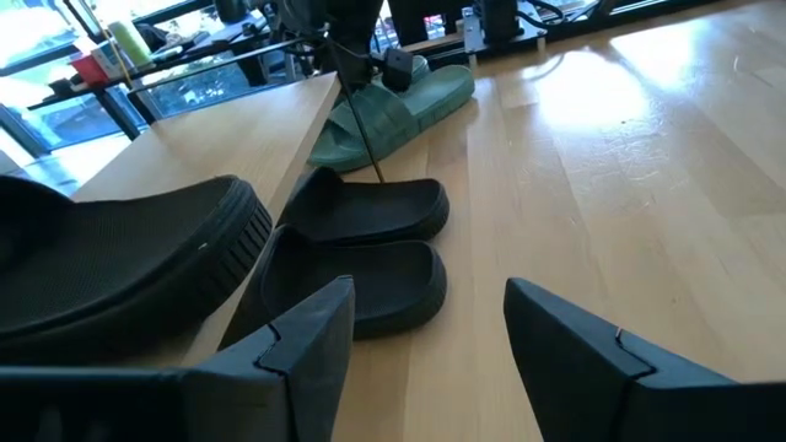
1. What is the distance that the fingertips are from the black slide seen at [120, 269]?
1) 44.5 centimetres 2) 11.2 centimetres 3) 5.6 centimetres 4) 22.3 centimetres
2
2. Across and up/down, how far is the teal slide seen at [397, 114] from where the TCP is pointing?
1.1 centimetres to the left, 1.6 centimetres up
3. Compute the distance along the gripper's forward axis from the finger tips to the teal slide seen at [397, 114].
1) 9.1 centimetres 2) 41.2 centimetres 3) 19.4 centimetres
2
